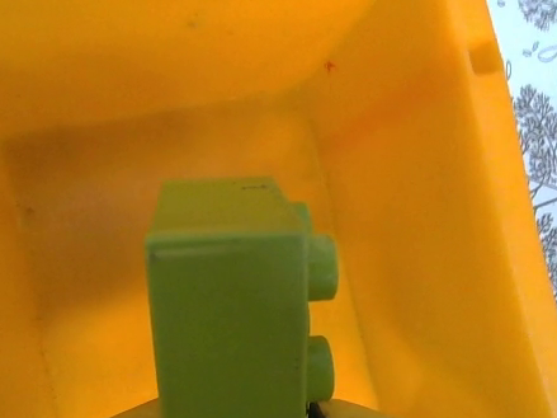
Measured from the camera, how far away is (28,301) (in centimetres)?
13.4

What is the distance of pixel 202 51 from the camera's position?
0.121 meters

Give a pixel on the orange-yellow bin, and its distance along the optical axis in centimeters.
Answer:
[429, 254], 11.9 centimeters

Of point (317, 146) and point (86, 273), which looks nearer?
point (86, 273)

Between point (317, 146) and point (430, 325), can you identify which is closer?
point (430, 325)

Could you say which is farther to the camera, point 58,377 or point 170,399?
point 58,377

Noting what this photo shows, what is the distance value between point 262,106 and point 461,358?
0.098 metres

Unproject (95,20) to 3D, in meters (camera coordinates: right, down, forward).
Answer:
(-0.035, -0.036, 0.095)

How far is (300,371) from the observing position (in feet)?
0.202

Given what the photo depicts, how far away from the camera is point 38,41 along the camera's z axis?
0.315ft

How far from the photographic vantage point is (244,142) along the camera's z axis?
163 millimetres

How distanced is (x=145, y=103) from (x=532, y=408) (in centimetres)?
12.1

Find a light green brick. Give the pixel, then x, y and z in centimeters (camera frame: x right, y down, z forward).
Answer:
(229, 343), at (-0.6, 1.6, 5.9)

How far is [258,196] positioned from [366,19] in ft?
0.229

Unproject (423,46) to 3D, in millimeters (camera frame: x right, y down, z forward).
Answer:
(30, -34, 108)

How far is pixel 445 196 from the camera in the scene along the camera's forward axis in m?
0.109

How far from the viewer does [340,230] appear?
16.5 centimetres

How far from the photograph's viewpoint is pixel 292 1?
10.9 centimetres

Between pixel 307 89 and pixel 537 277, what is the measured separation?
0.309ft
